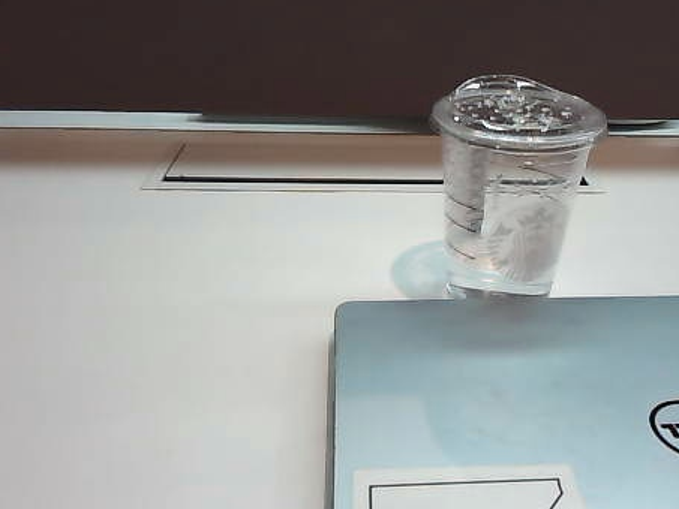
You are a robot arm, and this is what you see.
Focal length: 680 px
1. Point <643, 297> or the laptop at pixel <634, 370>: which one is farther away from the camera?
Point <643, 297>.
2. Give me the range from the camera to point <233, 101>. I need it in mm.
About 702 millimetres.
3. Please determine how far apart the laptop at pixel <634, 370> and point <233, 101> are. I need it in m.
About 0.498 metres.
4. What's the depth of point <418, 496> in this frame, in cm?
About 26.5 centimetres.
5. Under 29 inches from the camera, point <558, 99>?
Yes.
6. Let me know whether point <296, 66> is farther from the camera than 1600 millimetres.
No.
